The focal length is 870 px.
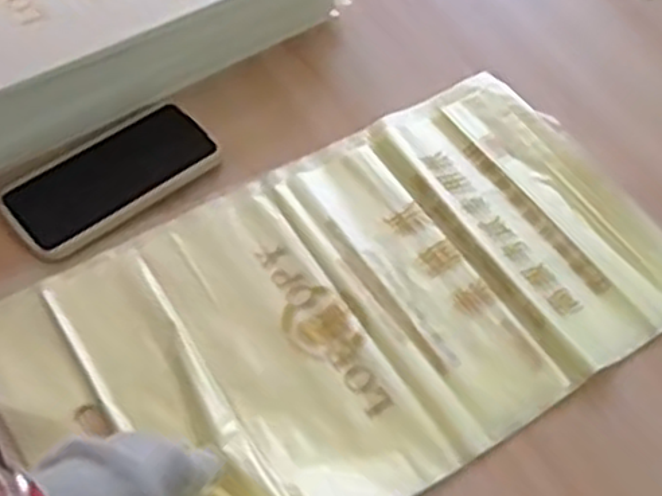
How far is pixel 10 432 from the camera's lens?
0.645 meters

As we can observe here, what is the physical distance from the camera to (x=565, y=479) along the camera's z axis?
1.950 ft

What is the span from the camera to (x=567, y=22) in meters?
0.876

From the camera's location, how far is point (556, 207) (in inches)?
28.27

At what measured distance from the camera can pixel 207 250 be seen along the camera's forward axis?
2.340ft

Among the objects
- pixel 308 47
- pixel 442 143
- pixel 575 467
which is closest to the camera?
pixel 575 467

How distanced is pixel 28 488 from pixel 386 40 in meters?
0.547

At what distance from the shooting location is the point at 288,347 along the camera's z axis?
0.665 meters

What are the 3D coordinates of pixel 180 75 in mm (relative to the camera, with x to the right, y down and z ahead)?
(-130, -156, 818)

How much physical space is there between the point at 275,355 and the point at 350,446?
0.302 feet

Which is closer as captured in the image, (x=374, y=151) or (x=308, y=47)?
(x=374, y=151)

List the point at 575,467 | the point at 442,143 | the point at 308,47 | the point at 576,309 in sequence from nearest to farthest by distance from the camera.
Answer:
1. the point at 575,467
2. the point at 576,309
3. the point at 442,143
4. the point at 308,47

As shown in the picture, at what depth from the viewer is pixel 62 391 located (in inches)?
25.97

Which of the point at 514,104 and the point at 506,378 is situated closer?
the point at 506,378

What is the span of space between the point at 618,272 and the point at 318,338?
24.4 centimetres

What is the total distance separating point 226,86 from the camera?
82.5 centimetres

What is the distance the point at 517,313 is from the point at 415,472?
146 mm

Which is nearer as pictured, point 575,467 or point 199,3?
point 575,467

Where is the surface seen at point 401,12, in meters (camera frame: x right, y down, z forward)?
(0.074, -0.243, 0.889)

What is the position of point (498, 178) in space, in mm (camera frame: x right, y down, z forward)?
(146, -61, 741)

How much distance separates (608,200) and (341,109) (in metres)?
0.262

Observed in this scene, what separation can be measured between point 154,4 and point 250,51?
0.344 feet

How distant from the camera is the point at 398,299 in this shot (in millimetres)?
679
